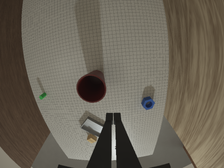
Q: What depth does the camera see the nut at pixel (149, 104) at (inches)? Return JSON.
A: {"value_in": 13.0}
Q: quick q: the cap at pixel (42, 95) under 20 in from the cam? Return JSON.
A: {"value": true}
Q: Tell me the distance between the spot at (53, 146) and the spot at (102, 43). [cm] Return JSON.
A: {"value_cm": 250.8}
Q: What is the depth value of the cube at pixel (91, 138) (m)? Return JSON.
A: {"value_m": 0.355}
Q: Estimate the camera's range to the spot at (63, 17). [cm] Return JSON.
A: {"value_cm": 23.7}
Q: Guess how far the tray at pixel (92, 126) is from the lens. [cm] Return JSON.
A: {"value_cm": 36.5}
